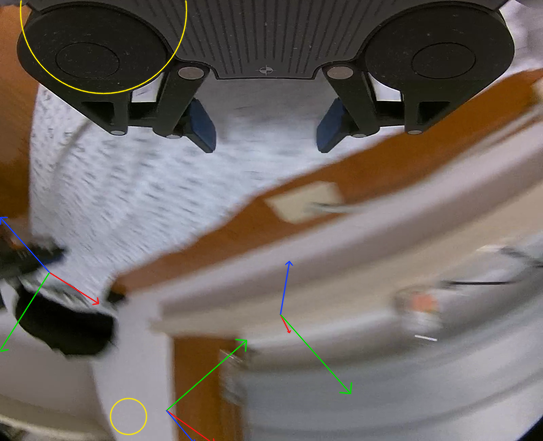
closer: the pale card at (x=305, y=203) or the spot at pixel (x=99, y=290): pale card at (x=305, y=203)
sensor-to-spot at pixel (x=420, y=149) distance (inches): 8.5
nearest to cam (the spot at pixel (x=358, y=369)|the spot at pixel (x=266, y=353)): spot at pixel (x=358, y=369)
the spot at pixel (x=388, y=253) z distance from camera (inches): 10.2
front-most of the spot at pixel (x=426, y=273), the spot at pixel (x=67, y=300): spot at pixel (x=426, y=273)
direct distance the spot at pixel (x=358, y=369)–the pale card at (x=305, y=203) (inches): 9.0
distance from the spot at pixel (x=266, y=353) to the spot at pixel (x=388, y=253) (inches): 11.0
